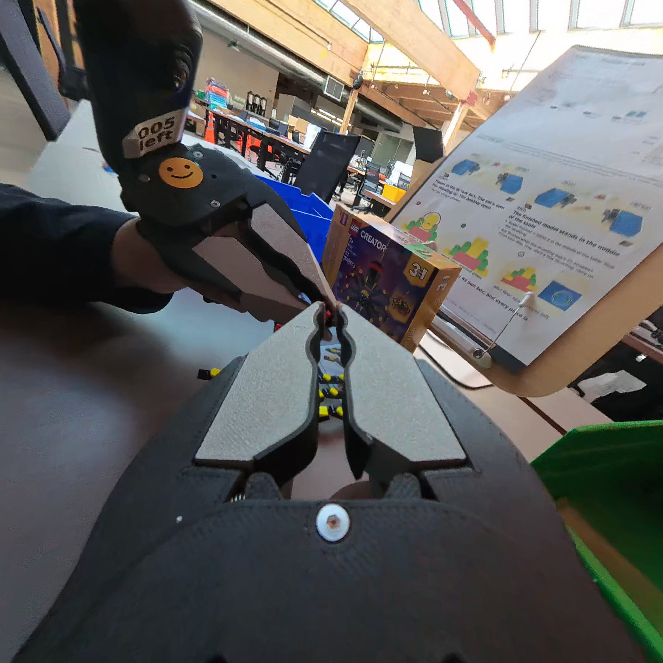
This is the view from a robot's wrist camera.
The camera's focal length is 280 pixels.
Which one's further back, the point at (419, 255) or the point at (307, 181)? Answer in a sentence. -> Depth comparison of the point at (419, 255) and the point at (307, 181): the farther is the point at (307, 181).
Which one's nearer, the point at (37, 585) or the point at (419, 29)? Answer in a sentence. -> Of the two, the point at (37, 585) and the point at (419, 29), the one nearest the camera is the point at (37, 585).
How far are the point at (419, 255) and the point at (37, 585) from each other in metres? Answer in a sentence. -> Between the point at (419, 255) and the point at (37, 585), the distance is 0.35 m.
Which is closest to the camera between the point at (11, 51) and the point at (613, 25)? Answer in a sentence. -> Between the point at (613, 25) and the point at (11, 51), the nearer to the camera turns out to be the point at (11, 51).
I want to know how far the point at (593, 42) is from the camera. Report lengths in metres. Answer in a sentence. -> In this image, the depth of the point at (593, 42) is roughly 4.67 m.
